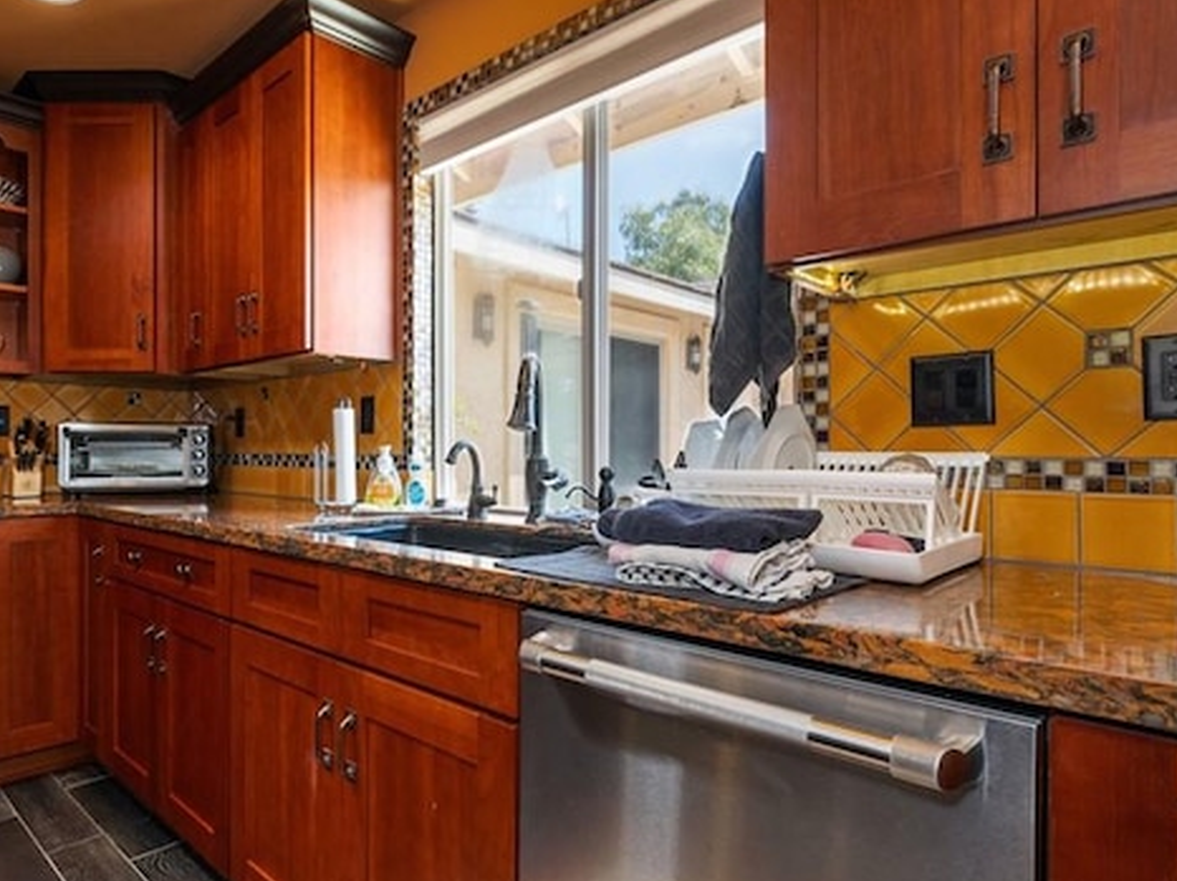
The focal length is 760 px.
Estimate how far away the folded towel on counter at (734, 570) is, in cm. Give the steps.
Edges: (617, 576), (833, 573)
Physical size ≈ 26.4 cm
Size in pixels = √((833 - 617)² + (576 - 573)²) = 216 px
Distance = focal length · physical size / size in pixels = 760 · 26.4 / 216 = 92.9 cm
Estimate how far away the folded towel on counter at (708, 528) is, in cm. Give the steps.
Edges: (598, 518), (814, 532)
Physical size ≈ 28.2 cm
Size in pixels = √((814 - 598)² + (532 - 518)²) = 216 px
Distance = focal length · physical size / size in pixels = 760 · 28.2 / 216 = 99.2 cm
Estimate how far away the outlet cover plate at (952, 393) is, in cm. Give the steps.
Edges: (909, 388), (994, 388)
Physical size ≈ 14.3 cm
Size in pixels = 994 - 909 = 85 px
Distance = focal length · physical size / size in pixels = 760 · 14.3 / 85 = 127.9 cm
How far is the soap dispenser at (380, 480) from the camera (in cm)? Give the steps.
Edges: (390, 446), (379, 508)
Physical size ≈ 18.2 cm
Size in pixels = √((390 - 379)² + (508 - 446)²) = 63 px
Distance = focal length · physical size / size in pixels = 760 · 18.2 / 63 = 219.6 cm
